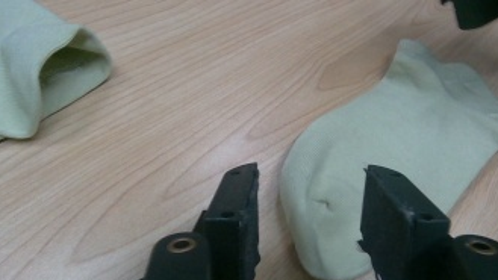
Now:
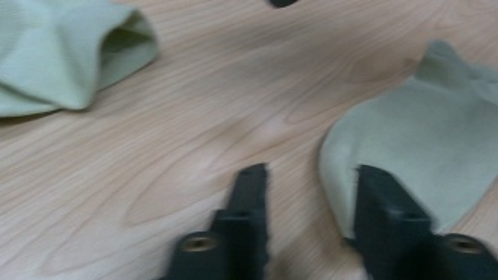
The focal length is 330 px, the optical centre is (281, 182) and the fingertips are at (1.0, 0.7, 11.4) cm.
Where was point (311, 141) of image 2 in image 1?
[274, 157]
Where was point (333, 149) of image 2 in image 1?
[295, 166]
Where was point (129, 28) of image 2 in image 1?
[78, 46]
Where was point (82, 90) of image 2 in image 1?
[26, 117]
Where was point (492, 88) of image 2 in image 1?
[467, 88]
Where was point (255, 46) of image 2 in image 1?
[220, 55]
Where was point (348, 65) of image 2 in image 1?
[318, 71]
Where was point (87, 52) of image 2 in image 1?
[27, 77]
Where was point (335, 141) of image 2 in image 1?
[298, 158]
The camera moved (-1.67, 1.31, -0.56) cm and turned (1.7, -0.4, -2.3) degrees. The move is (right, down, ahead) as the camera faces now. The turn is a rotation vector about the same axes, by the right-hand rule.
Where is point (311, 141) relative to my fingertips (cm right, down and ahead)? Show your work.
Same point in image 1: (274, 157)
Lens distortion: small
With the camera's turn undone = (274, 157) rotated by (-1.7, 0.4, 2.3) degrees = (277, 167)
Disparity in x = 277 - 311 = -34 px
Pixels from centre = 277 - 281 = -4 px
Depth = (focal length * move right - pixels from centre * move ahead) / disparity = (330 * (-1.67) - (-4) * (-0.56)) / (-34) = (-551.1 - 2.24) / (-34) = -553.34 / (-34) = 16.3 cm
Right of the camera = (x - centre x) * depth / focal length = (311 - 281) * 16.3 / 330 = 1.5 cm
Down from the camera = (y - centre y) * depth / focal length = (141 - 182) * 16.3 / 330 = -2.0 cm
Offset = (right, down, depth) - fingertips = (1.5, -2.0, 16.3) - (1.0, 0.7, 11.4) = (0.5, -2.7, 4.9) cm
If I closed now, would that point be between the fingertips? no
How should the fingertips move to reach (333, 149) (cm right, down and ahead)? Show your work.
Same point in image 1: (295, 166)
Lens distortion: small
With the camera's turn undone = (295, 166) rotated by (-1.7, 0.4, 2.3) degrees = (298, 176)
Disparity in x = 298 - 333 = -35 px
Pixels from centre = 298 - 281 = 17 px
Depth = (focal length * move right - pixels from centre * move ahead) / disparity = (330 * (-1.67) - 17 * (-0.56)) / (-35) = (-551.1 - (-9.52)) / (-35) = -541.58 / (-35) = 15.5 cm
Right of the camera = (x - centre x) * depth / focal length = (333 - 281) * 15.5 / 330 = 2.4 cm
Down from the camera = (y - centre y) * depth / focal length = (149 - 182) * 15.5 / 330 = -1.6 cm
Offset = (right, down, depth) - fingertips = (2.4, -1.6, 15.5) - (1.0, 0.7, 11.4) = (1.4, -2.3, 4.1) cm
If I closed now, would that point be between the fingertips? no
